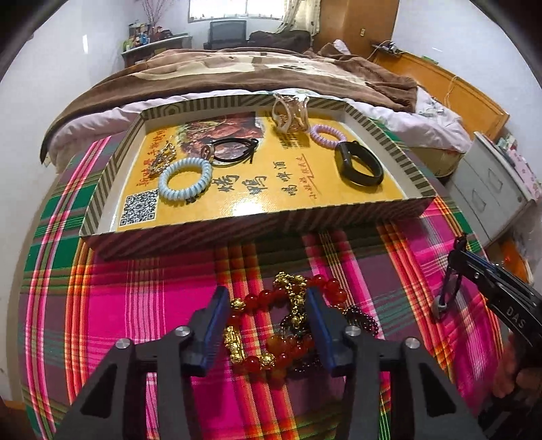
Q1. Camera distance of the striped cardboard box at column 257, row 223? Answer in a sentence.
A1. It's about 13.6 cm away.

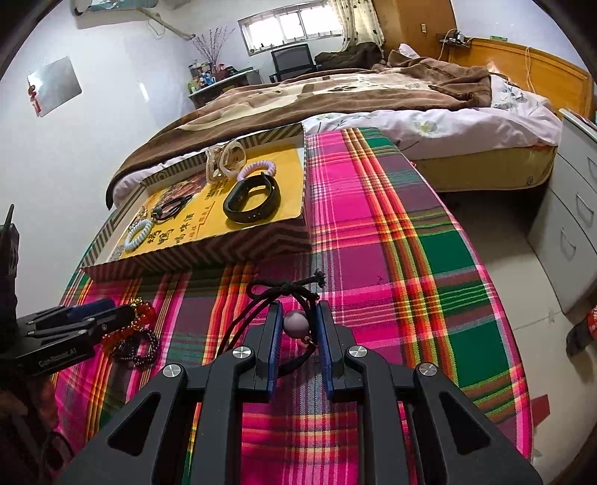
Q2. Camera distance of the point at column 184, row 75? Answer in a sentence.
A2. It's about 181.0 cm away.

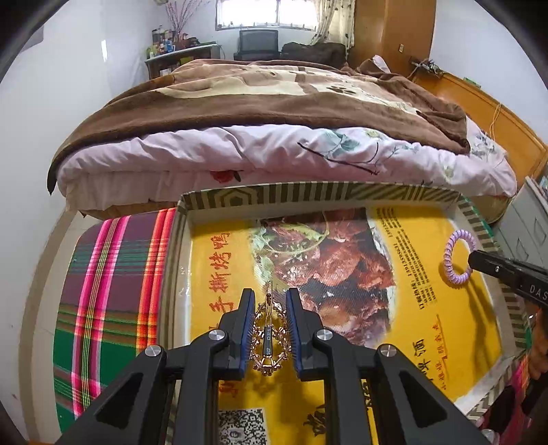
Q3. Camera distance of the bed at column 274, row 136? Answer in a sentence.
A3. It's about 39.1 cm away.

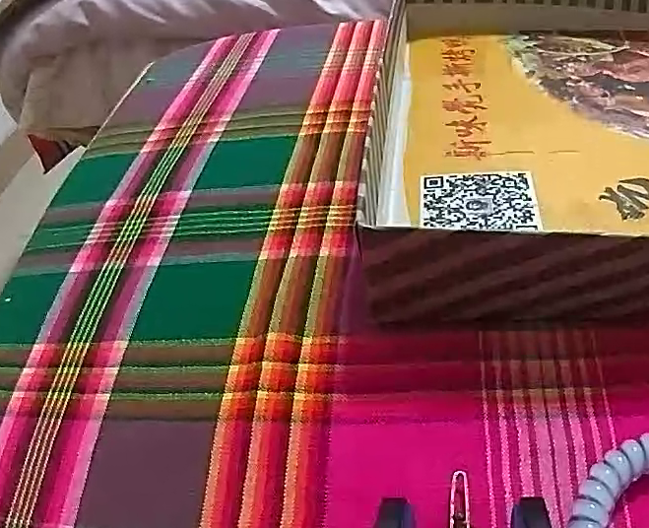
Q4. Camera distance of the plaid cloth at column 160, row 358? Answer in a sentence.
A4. It's about 17.6 cm away.

